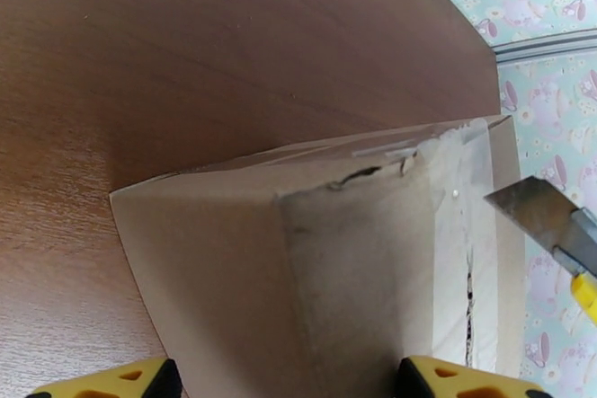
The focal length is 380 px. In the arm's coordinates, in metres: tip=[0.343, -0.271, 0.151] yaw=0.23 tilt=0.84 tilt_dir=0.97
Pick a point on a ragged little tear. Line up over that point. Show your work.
Ragged little tear: pixel (372, 172)
Spot straight below the gripper: (299, 369)
Gap right in the image: about 0.003 m
Gap up in the image: about 0.051 m
Image right, in the arm's axes = (cos(yaw), sin(yaw)) = (cos(0.23), sin(0.23)) = (0.974, 0.228)
Image up, in the arm's axes = (-sin(yaw), cos(yaw)) = (-0.228, 0.974)
Move = gap right * image right + gap up * image up = 0.003 * (0.974, 0.228) + 0.051 * (-0.228, 0.974) = (-0.009, 0.050) m
Target = tip + move = (0.343, -0.271) + (-0.009, 0.050) = (0.334, -0.221) m
Distance to move = sqrt((-0.009)^2 + 0.050^2) = 0.051 m
Already lined up (within 0.02 m)? 0.051 >= 0.02, so no
